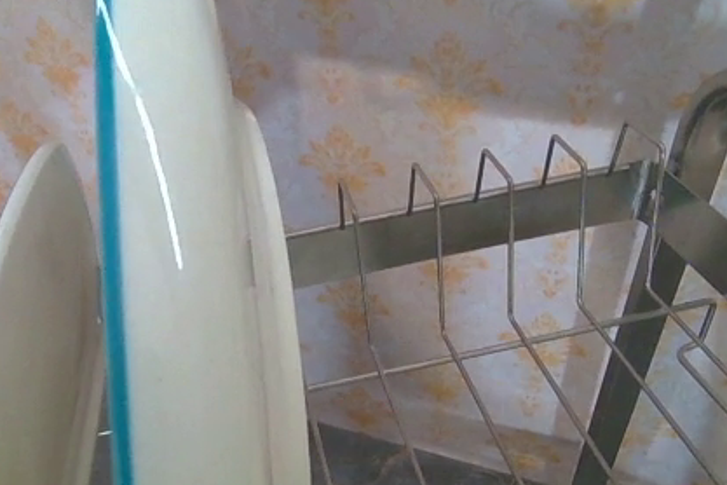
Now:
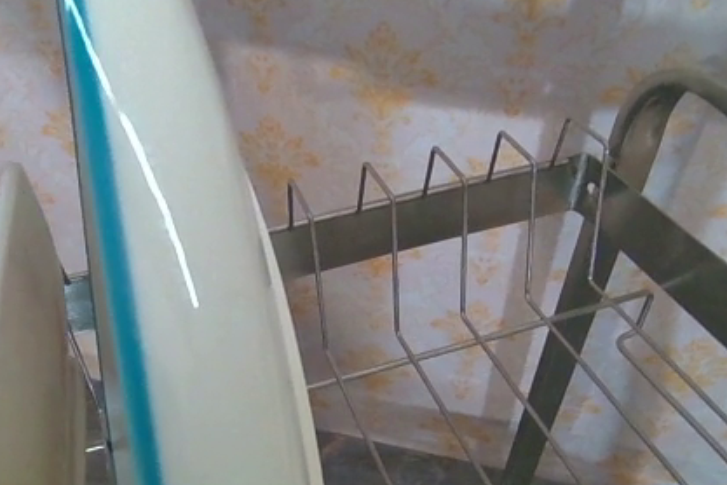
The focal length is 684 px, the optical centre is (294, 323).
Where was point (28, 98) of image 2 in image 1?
hidden
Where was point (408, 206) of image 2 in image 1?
[461, 209]
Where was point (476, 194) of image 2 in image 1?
[532, 199]
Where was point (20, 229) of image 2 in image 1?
[47, 193]
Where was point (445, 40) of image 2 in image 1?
[510, 50]
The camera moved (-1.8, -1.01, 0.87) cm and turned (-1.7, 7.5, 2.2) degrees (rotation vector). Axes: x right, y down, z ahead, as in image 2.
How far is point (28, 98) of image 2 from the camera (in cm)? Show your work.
In image 1: hidden, so can't triangulate
Depth ≈ 46.1 cm
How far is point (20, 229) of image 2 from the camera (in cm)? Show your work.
In image 1: (47, 193)
Lens distortion: small
Without the rotation = (47, 193) rotated by (1.7, -7.5, -2.2) degrees = (-67, 175)
Shift in x = -67 - 20 = -87 px
Pixels from centre = -67 - 294 = -361 px
Depth = (focal length * move right - pixels from centre * move ahead) / shift = (684 * (-1.8) - (-361) * 0.87) / (-87) = (-1231.2 - (-314.07)) / (-87) = -917.13 / (-87) = 10.5 cm
